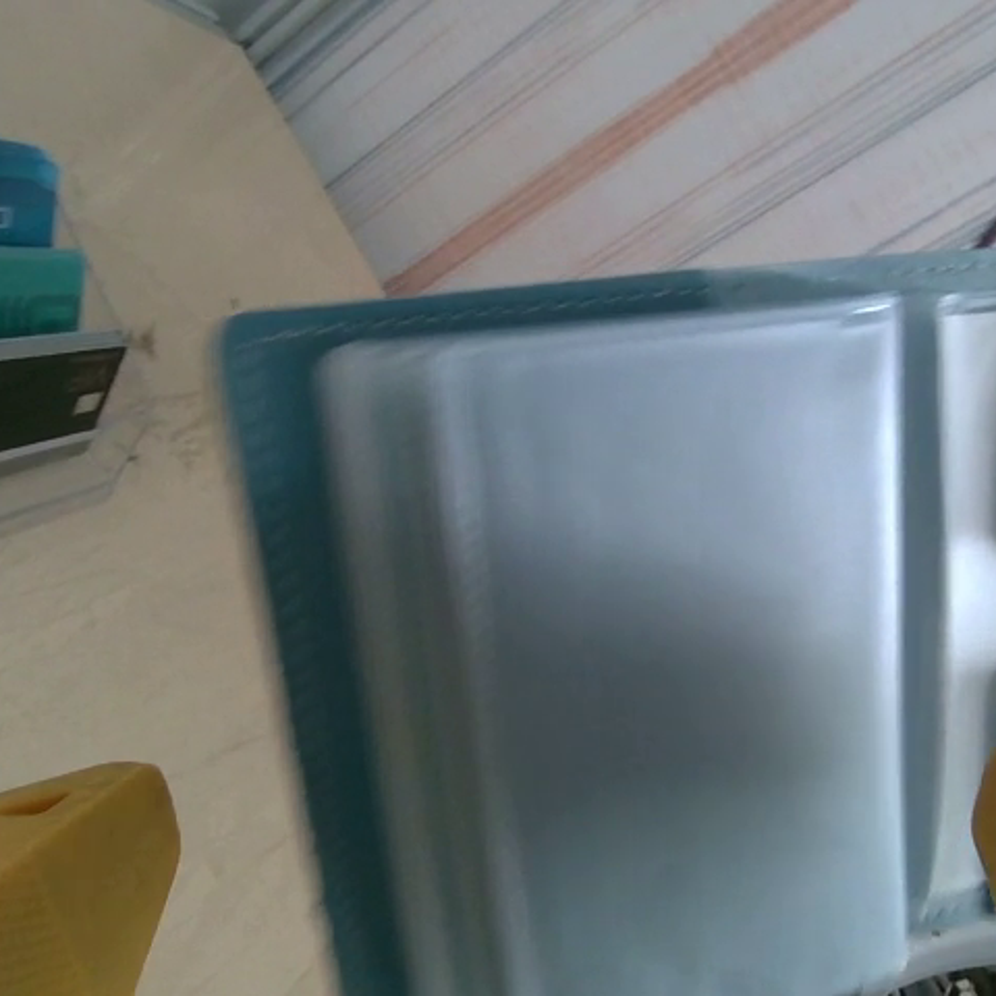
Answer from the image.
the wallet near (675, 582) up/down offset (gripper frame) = Up: 2.3 centimeters.
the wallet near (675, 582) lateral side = Right.
